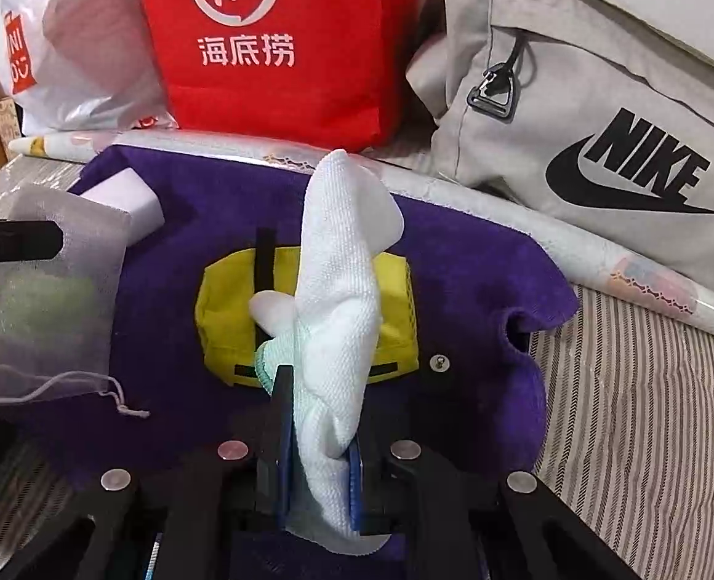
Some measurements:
Q1. From this vantage point, how far off is the point at (136, 163), in millimetres?
A1. around 252 mm

Q2. If I'm looking through this camera, how far away is the point at (570, 24), in millimetres?
A2. around 164 mm

Q3. Q: distance between the point at (573, 414) and the point at (529, 166), in millimetres?
A3. around 153 mm

Q4. Length of the straight line joining the point at (136, 163) and the point at (145, 339), in millimetres?
A4. around 154 mm

Q5. Does the point at (145, 339) or the point at (529, 166) sit farther from the camera?
A5. the point at (529, 166)

Q6. Distance of the point at (90, 470) from the lens, in millimetres?
A6. around 140 mm

Q7. What distance is the point at (573, 414) from the camera at, in millimetres?
A7. around 177 mm

